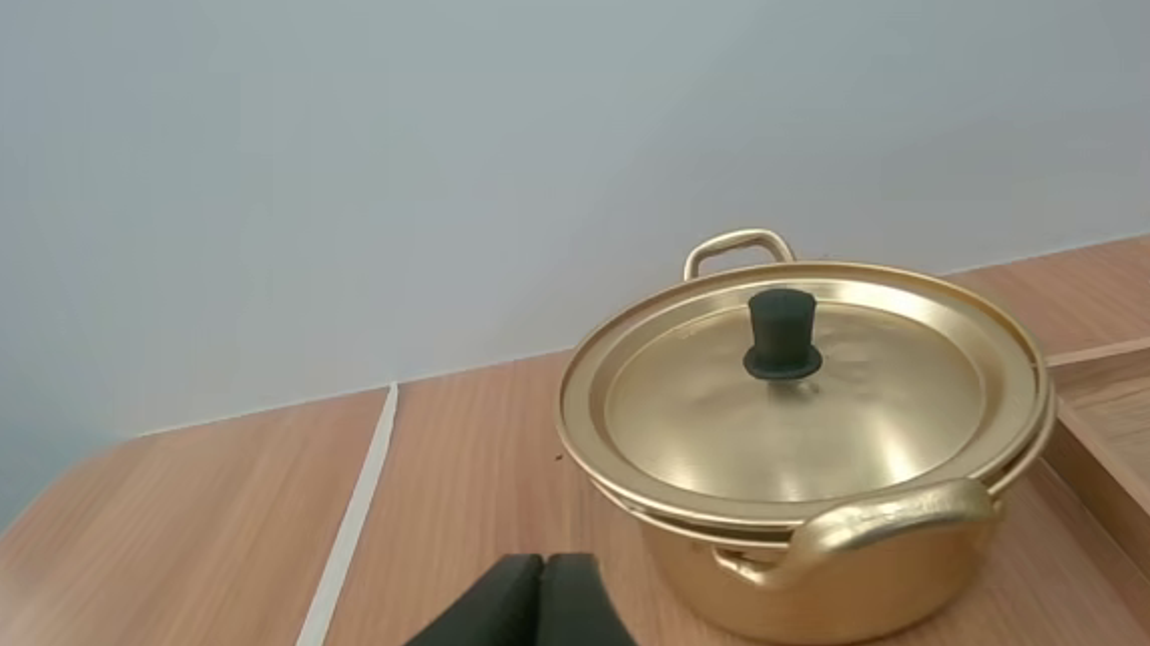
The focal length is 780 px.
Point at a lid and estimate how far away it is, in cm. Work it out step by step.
Position in the image: (757, 396)
Edges: (562, 437), (1033, 348)
Apparent size = √((1033 − 562)² + (437 − 348)²) = 479 px
Real size ≈ 16.7 cm
Depth = focal length × real size ÷ apparent size = 780 × 16.7 ÷ 479 = 27.2 cm
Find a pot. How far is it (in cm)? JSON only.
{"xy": [811, 430], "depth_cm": 25.1}
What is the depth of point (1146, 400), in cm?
33.7
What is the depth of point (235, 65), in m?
0.396
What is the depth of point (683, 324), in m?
0.335
